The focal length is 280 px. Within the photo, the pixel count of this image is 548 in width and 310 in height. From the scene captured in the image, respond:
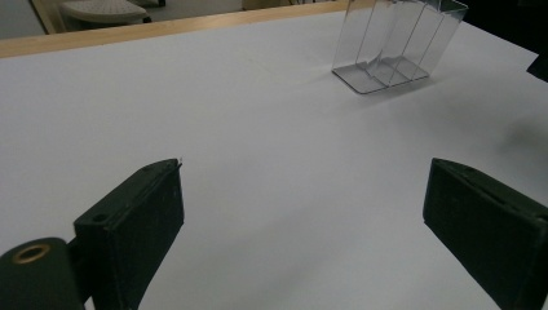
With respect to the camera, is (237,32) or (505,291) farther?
(237,32)

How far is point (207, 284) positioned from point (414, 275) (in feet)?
0.43

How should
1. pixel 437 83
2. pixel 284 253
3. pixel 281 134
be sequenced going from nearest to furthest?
pixel 284 253, pixel 281 134, pixel 437 83

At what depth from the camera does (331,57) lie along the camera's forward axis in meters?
0.37

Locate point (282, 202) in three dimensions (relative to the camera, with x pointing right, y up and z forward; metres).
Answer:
(0.006, -0.035, 0.210)

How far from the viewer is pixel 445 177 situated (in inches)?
3.44

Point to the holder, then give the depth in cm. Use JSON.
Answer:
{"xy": [394, 44], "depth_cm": 28.3}

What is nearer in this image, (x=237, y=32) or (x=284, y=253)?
(x=284, y=253)

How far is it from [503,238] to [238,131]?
21.6 cm

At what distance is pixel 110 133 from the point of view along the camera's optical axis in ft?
0.80

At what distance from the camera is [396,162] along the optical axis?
250 mm

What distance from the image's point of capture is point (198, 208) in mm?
200

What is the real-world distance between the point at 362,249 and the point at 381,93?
0.664 ft

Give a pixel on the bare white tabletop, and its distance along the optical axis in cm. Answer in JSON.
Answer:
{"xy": [259, 160], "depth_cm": 23.7}

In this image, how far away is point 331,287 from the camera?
17.1 cm

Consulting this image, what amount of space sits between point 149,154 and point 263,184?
0.319 feet

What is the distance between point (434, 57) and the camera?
33.7 cm

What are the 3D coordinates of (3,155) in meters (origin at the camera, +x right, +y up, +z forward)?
(-0.209, 0.000, 0.215)

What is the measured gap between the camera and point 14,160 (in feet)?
0.70
